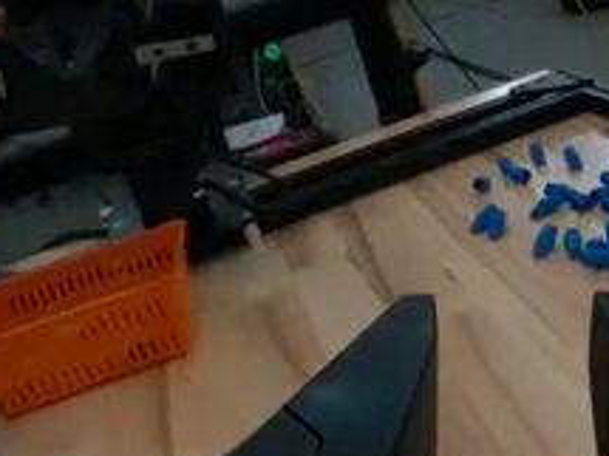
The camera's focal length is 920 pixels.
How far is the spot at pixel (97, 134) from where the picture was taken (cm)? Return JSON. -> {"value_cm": 72.7}
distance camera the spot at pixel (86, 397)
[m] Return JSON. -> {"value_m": 0.593}
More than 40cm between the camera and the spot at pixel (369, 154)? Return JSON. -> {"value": true}
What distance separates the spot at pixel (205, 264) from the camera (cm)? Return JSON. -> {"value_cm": 74.8}
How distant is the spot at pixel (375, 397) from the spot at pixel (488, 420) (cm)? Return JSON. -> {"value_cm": 36.1}
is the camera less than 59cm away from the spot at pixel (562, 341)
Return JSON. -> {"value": true}
